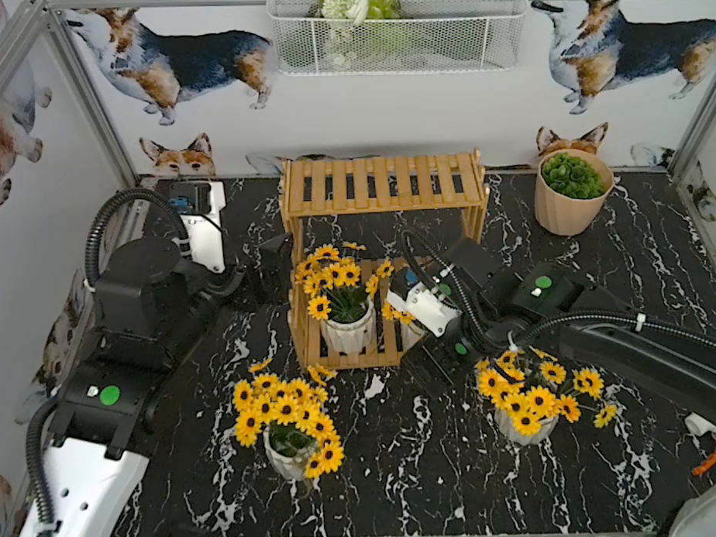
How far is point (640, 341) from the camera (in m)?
0.506
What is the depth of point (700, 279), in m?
1.067
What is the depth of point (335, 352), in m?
0.951
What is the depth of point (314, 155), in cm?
123.2
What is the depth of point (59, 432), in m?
0.448
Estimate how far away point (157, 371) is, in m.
0.501
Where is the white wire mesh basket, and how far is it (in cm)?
(465, 22), 86.0 cm
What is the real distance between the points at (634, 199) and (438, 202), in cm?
58.3
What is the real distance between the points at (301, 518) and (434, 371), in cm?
32.2
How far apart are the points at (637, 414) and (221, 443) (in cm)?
64.6
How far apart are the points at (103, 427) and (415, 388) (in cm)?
35.6
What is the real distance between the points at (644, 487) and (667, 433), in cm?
9.9
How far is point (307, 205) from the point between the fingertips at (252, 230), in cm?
14.9
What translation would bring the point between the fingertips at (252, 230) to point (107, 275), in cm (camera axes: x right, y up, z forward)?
-6.9, -3.5, -21.2
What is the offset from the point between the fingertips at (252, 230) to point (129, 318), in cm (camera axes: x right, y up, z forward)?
-4.9, -6.8, -21.8
